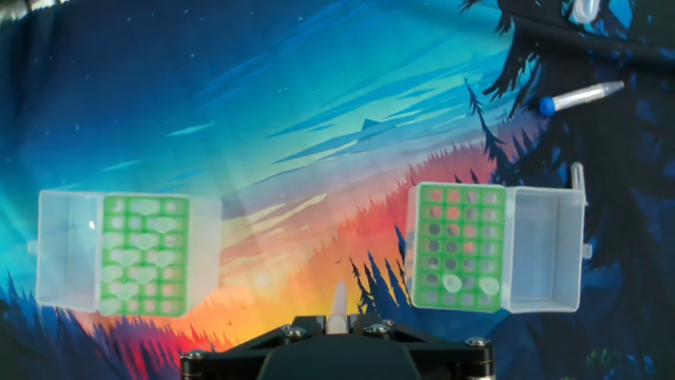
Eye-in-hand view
Query: Depth reading at the point at [461, 152]?
Result: 0.608 metres
Query: Estimate the camera's range to the point at [261, 303].
Result: 0.618 metres
Query: Point to any destination holder.
Result: [460, 248]
Query: Looking at this photo, what's the depth of the source holder near [142, 253]?
Result: 0.483 metres
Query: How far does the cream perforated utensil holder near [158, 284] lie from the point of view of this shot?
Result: cream perforated utensil holder not visible
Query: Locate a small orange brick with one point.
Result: small orange brick not found
